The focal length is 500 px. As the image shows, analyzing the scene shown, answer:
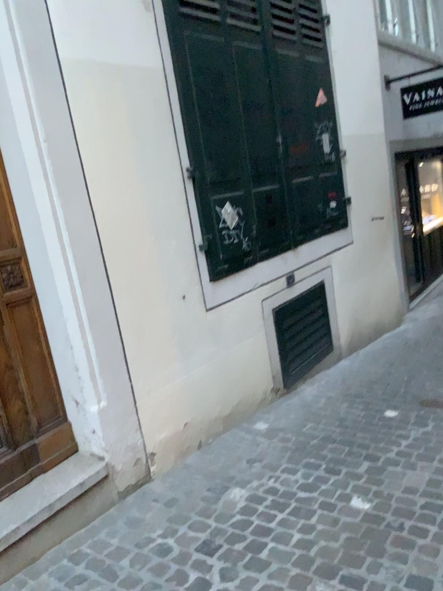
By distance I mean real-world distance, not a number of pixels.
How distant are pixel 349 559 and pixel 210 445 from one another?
123 centimetres

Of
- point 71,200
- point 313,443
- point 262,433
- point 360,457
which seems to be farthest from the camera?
point 262,433

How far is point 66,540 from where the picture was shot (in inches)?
86.5

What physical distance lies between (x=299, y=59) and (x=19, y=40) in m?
2.58

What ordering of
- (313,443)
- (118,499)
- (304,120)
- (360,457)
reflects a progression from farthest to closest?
(304,120) > (313,443) > (360,457) > (118,499)

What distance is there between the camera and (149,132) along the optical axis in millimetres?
2661

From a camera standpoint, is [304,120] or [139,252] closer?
[139,252]

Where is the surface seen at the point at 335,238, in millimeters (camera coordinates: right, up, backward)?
(1029, 517, -4510)

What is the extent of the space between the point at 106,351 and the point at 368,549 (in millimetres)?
1432

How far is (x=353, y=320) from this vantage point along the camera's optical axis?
15.8 ft

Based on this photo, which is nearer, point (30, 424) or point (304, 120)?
point (30, 424)

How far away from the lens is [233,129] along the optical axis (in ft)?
10.7

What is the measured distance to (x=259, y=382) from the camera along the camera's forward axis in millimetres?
3529

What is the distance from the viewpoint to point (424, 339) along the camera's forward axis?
4.85 m

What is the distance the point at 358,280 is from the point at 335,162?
1169 millimetres

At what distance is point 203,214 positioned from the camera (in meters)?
3.02

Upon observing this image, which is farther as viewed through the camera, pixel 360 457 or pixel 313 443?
pixel 313 443

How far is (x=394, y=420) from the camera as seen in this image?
10.5 ft

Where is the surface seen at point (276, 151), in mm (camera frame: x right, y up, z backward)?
(405, 1068, -3675)

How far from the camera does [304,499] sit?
7.72ft

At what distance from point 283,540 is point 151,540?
562 mm

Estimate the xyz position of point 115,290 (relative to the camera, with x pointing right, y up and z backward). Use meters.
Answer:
(-0.53, 0.03, -2.48)

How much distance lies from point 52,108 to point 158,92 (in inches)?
29.2
